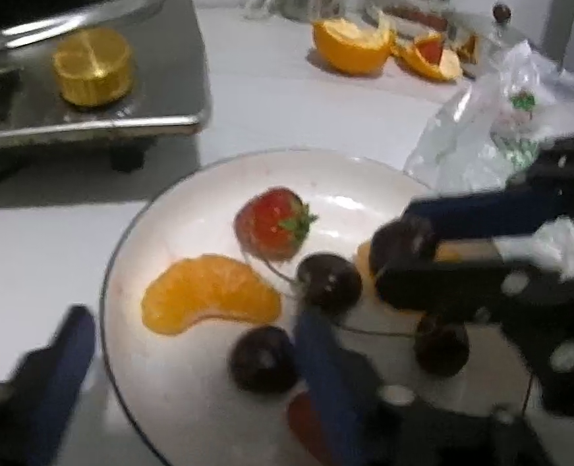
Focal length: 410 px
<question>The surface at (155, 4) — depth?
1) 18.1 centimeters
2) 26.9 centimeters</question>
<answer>2) 26.9 centimeters</answer>
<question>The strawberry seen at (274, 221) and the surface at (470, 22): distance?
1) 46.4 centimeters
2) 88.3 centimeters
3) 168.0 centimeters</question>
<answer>1) 46.4 centimeters</answer>
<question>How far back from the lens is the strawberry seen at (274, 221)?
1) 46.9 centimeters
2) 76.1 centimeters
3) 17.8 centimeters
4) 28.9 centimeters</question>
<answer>3) 17.8 centimeters</answer>
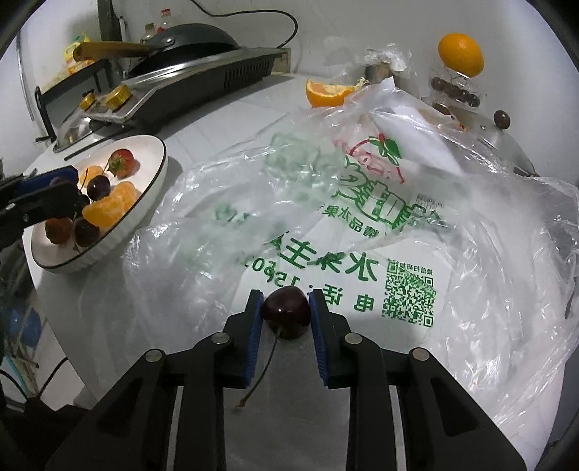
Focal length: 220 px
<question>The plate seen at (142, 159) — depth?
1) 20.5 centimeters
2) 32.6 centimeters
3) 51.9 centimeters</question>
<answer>1) 20.5 centimeters</answer>
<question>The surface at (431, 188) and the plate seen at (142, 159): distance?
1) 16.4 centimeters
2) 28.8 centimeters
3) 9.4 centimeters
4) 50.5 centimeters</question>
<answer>2) 28.8 centimeters</answer>
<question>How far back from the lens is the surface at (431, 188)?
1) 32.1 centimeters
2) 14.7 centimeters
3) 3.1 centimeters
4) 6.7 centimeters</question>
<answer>2) 14.7 centimeters</answer>
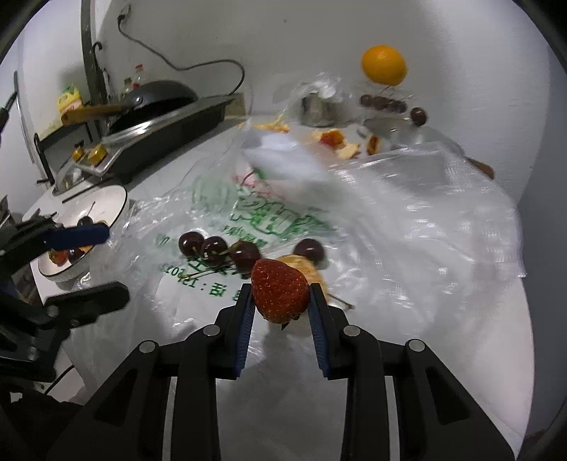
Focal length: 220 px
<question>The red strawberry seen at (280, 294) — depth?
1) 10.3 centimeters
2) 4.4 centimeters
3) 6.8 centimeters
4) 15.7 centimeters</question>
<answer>1) 10.3 centimeters</answer>
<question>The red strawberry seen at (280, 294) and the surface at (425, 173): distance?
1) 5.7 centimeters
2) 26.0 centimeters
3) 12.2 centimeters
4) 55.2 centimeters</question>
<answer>2) 26.0 centimeters</answer>
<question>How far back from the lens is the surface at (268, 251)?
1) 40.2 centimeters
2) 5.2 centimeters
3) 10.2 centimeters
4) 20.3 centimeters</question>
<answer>4) 20.3 centimeters</answer>
